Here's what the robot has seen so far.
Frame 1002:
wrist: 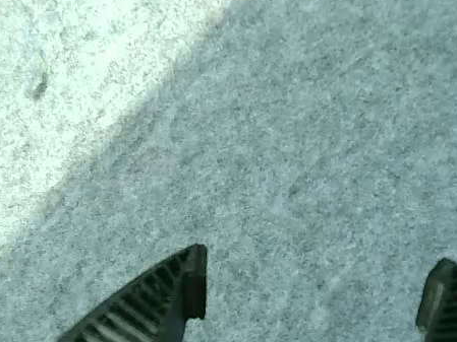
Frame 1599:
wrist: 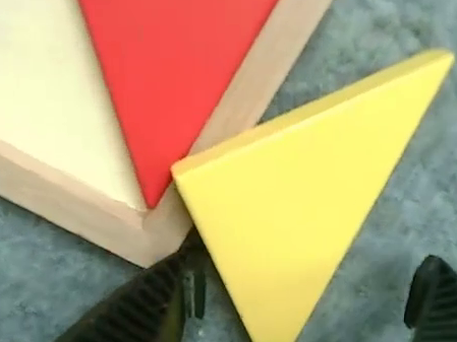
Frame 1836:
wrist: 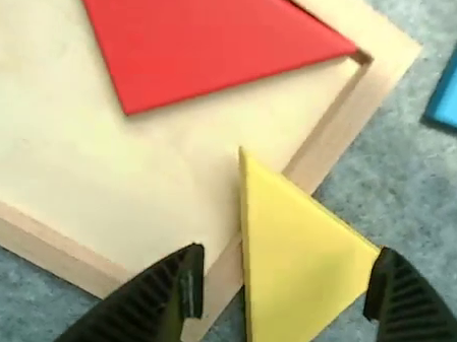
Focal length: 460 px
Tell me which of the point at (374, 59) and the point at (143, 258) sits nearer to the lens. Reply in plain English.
In the comparison between the point at (374, 59) and the point at (143, 258), the closer to the camera is the point at (374, 59).

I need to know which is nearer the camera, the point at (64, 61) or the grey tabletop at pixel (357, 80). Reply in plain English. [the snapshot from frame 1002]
Of the point at (64, 61) and the grey tabletop at pixel (357, 80), the lower depth value goes to the grey tabletop at pixel (357, 80).

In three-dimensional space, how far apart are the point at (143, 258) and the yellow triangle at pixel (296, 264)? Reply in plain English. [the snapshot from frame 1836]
Measured in 3D, the distance from the point at (143, 258) to the yellow triangle at pixel (296, 264) is 5.3 centimetres.

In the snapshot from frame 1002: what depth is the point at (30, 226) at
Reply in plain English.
In camera coordinates, the point at (30, 226) has a depth of 20.7 centimetres.

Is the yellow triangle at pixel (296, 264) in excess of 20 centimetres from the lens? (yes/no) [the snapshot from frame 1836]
no

